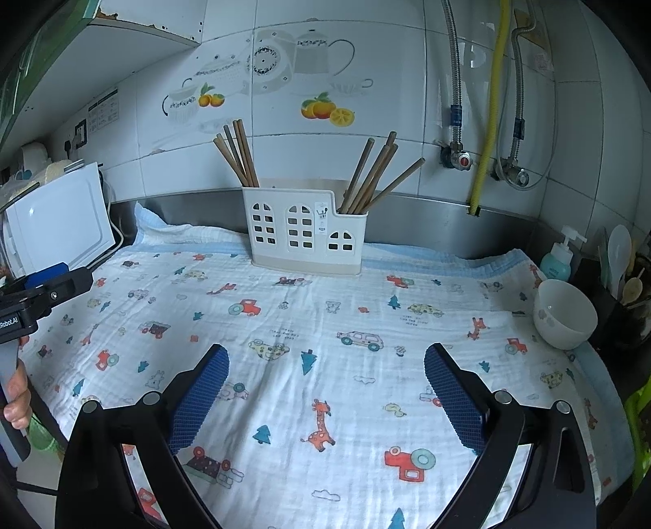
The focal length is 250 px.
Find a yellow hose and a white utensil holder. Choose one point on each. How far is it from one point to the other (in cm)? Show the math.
Yellow hose: at (478, 177), depth ≈ 40.0 cm
White utensil holder: at (297, 230), depth ≈ 37.8 cm
Gap across the image ≈ 36.9 cm
Depth gap = 40.0 − 37.8 = 2.2 cm
Total distance = √(gap across the image² + depth gap²) = √(36.9² + 2.2²) = 37.0 cm
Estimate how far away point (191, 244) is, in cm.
50.0
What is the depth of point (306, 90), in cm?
37.1
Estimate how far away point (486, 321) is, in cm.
31.0
